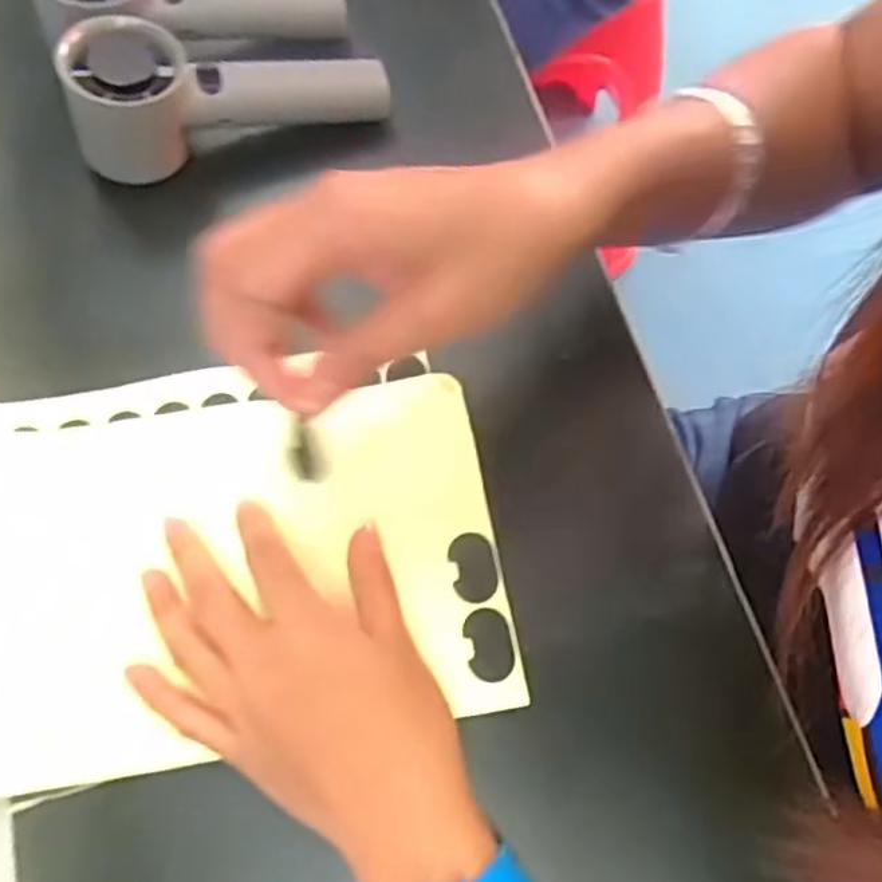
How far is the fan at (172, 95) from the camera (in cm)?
40.2
